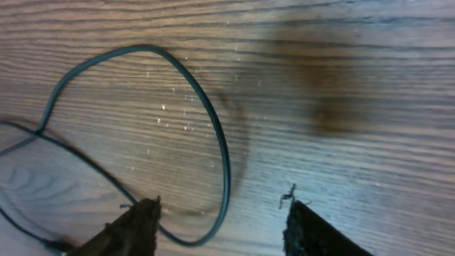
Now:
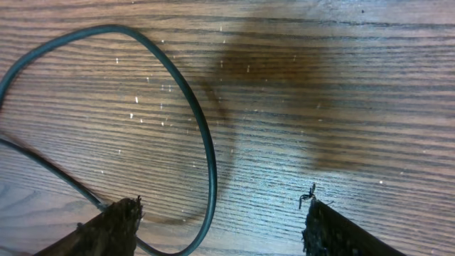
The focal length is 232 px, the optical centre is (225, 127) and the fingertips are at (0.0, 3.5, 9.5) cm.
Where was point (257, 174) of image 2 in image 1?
[266, 174]
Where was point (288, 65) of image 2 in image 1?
[294, 80]
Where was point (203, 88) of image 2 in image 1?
[220, 98]
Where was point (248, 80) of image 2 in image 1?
[259, 92]
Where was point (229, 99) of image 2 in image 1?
[242, 108]
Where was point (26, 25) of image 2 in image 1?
[74, 44]
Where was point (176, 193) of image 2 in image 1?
[196, 188]
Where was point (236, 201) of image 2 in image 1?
[249, 197]
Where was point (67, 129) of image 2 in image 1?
[104, 131]
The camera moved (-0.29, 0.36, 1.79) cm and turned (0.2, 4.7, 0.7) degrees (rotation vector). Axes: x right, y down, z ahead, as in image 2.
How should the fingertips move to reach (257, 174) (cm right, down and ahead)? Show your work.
Same point in image 1: (266, 174)
Lens distortion: small, but the point shifts too little to triangulate reliably
Depth ≈ 12.2 cm
Right of the camera = (x - centre x) · depth / focal length = (257 - 225) · 12.2 / 232 = 1.7 cm
Down from the camera = (y - centre y) · depth / focal length = (174 - 127) · 12.2 / 232 = 2.5 cm
From the fingertips = (right, down, depth) - fingertips = (1.7, 2.5, 12.2) - (0.0, 3.5, 9.5) = (1.7, -1.0, 2.7) cm
Between the fingers? no
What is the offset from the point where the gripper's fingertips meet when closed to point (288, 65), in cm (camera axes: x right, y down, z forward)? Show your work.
Same point in image 1: (294, 80)
Lens distortion: small
With the camera's turn undone = (294, 80) rotated by (-0.2, -4.7, -0.7) degrees = (273, 81)
Shift in y = 81 - 65 = 16 px
Pixels from centre = 81 - 127 = -46 px
Depth = (focal length · move down - pixels from centre · move ahead) / shift = (232 · 0.36 - (-46) · 1.79) / 16 = (83.52 - (-82.34)) / 16 = 165.86 / 16 = 10.4 cm
Right of the camera = (x - centre x) · depth / focal length = (288 - 225) · 10.4 / 232 = 2.8 cm
Down from the camera = (y - centre y) · depth / focal length = (65 - 127) · 10.4 / 232 = -2.8 cm
From the fingertips = (right, down, depth) - fingertips = (2.8, -2.8, 10.4) - (0.0, 3.5, 9.5) = (2.8, -6.3, 0.9) cm
Between the fingers? no
